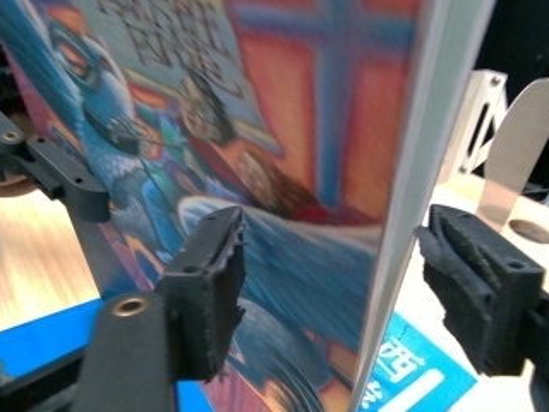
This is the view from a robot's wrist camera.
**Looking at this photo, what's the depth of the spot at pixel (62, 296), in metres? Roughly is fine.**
Approximately 0.28 metres

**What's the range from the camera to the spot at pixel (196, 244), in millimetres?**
Approximately 78 millimetres

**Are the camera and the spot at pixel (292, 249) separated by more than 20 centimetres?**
No

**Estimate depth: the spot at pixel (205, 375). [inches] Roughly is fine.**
Approximately 3 inches

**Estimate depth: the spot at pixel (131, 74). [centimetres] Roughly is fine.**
Approximately 11 centimetres

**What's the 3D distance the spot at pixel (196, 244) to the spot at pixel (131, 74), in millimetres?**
Approximately 61 millimetres

